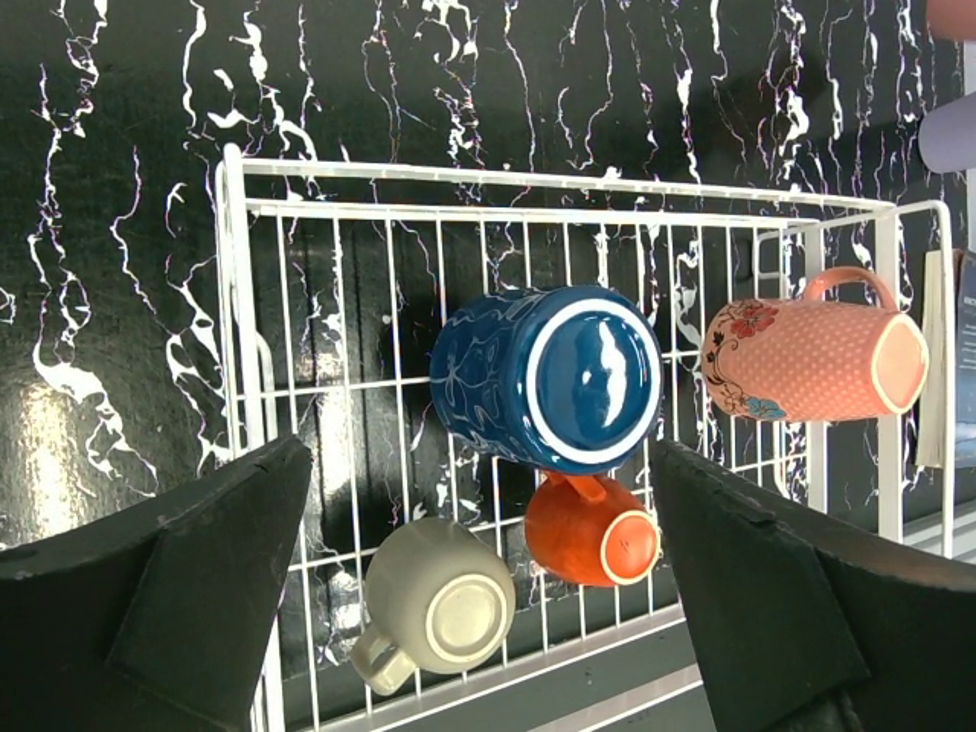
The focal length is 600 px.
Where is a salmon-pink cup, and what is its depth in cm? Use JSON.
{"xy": [809, 359], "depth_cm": 33.0}
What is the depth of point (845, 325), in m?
0.323
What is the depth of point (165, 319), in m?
0.296
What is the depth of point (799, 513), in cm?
9.5
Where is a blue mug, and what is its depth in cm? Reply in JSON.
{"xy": [543, 377], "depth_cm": 24.3}
